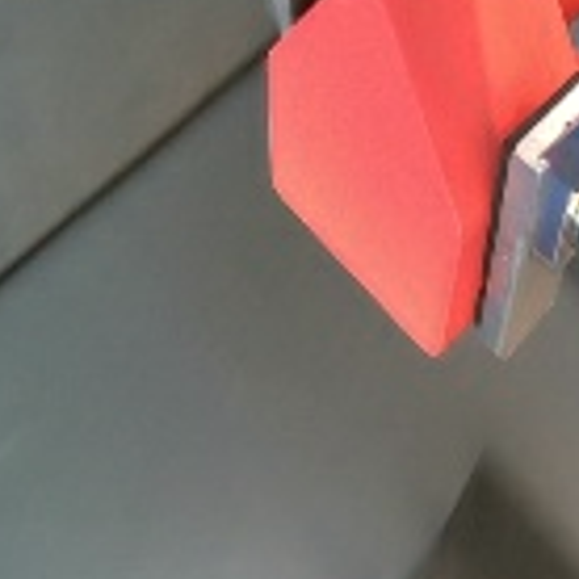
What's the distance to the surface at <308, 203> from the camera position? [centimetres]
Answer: 15.1 cm
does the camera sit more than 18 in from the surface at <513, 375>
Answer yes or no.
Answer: no
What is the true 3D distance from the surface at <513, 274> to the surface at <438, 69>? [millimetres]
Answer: 31 mm
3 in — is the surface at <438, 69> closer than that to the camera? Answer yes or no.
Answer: no
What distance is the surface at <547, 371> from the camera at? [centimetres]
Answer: 33.4 cm
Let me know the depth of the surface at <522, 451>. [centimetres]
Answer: 31.7 cm
